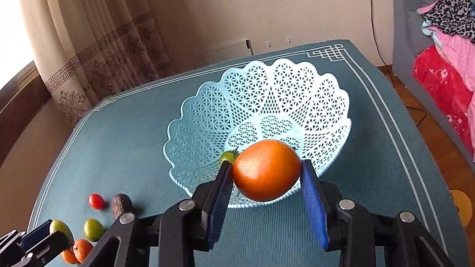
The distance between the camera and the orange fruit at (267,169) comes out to 10.4 cm.
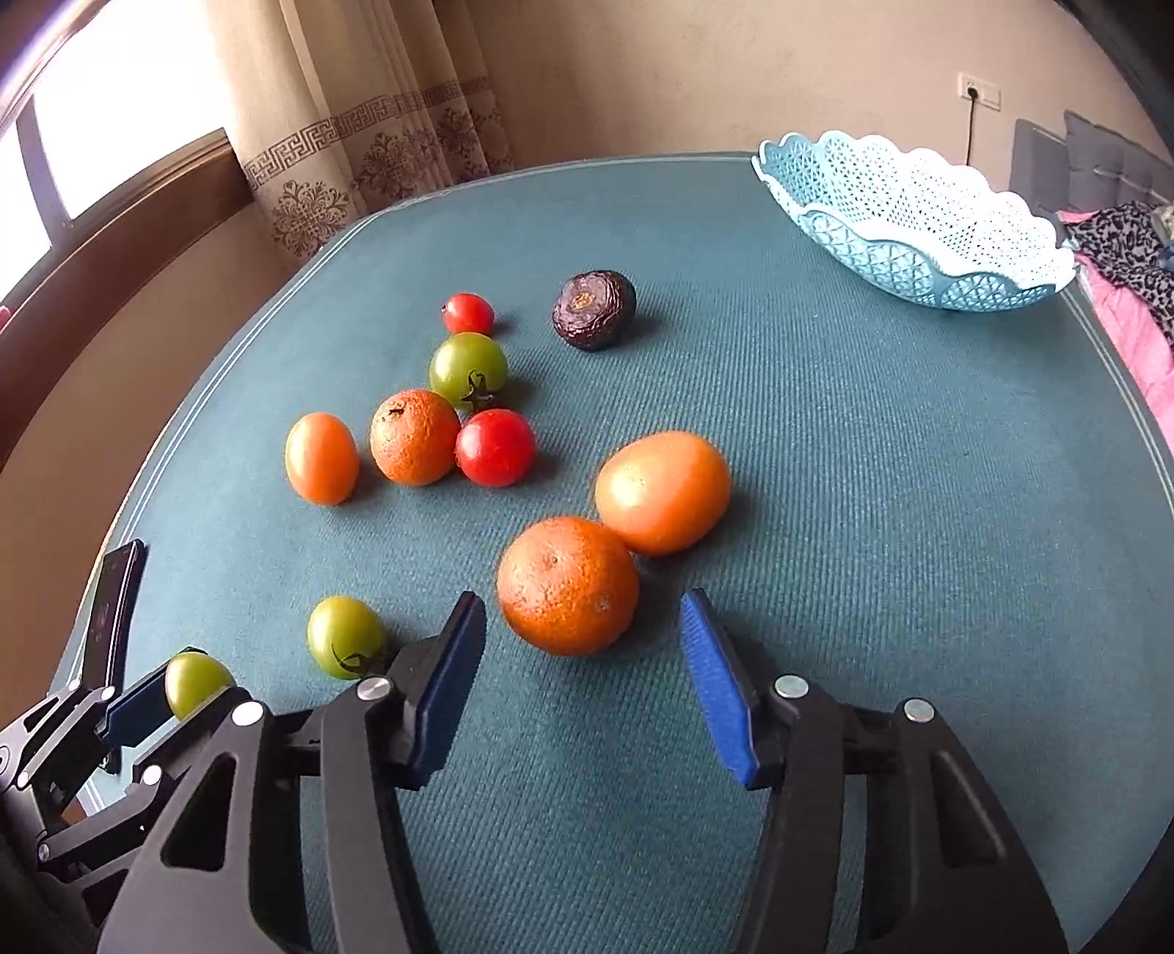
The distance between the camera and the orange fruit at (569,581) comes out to 11.1 cm.
